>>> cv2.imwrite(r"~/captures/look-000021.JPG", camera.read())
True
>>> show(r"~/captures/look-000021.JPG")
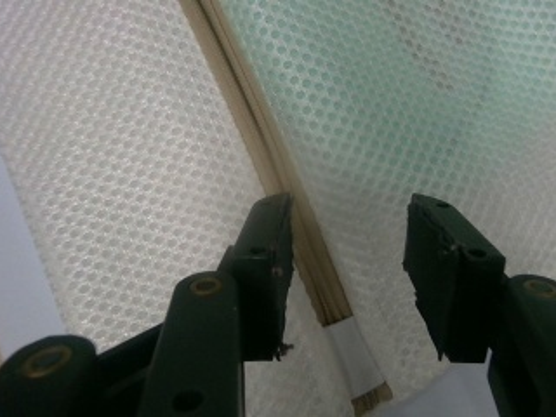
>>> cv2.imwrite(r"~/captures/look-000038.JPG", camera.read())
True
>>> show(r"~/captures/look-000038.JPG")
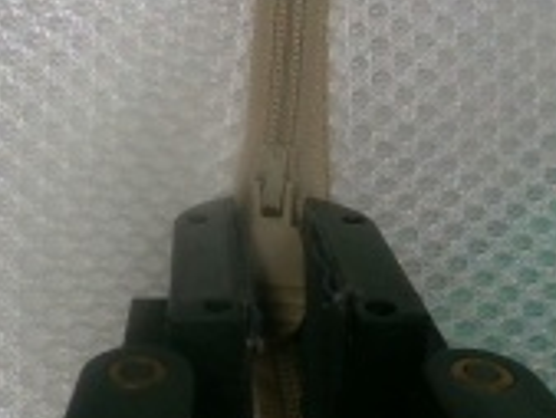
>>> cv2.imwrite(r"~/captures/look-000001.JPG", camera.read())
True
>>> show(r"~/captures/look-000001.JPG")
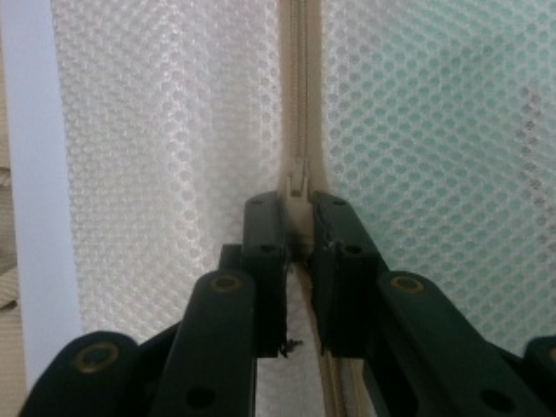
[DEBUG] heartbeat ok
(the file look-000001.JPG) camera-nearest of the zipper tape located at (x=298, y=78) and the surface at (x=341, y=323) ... the surface at (x=341, y=323)
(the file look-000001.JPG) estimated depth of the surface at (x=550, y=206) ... 12cm
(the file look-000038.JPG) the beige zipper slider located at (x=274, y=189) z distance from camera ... 10cm
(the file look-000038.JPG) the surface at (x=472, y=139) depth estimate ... 12cm
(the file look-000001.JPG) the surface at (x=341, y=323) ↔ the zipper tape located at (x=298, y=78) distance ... 6cm
